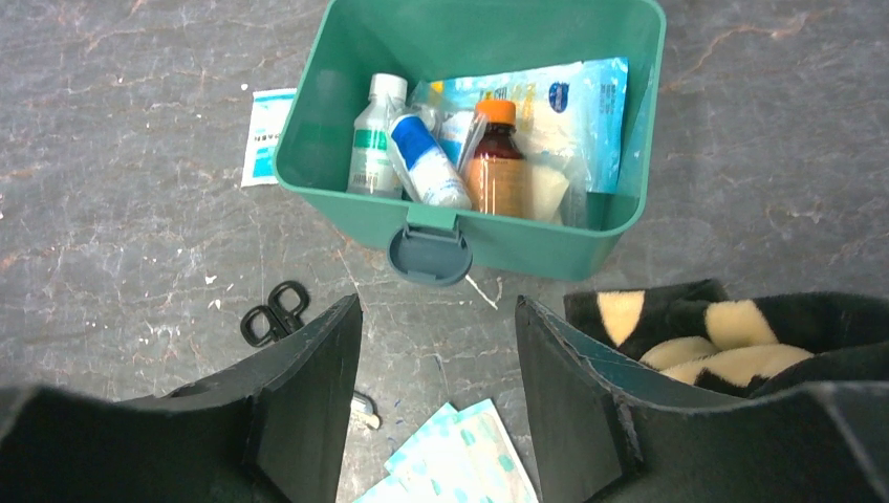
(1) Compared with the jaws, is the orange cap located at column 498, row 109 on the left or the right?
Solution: right
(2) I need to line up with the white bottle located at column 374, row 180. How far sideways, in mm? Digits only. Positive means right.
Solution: -50
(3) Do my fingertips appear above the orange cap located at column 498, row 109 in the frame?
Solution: no
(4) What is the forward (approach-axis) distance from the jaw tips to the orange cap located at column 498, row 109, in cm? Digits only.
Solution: 18.5
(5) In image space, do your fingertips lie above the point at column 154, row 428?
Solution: yes
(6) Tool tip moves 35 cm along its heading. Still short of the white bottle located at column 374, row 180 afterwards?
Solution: no
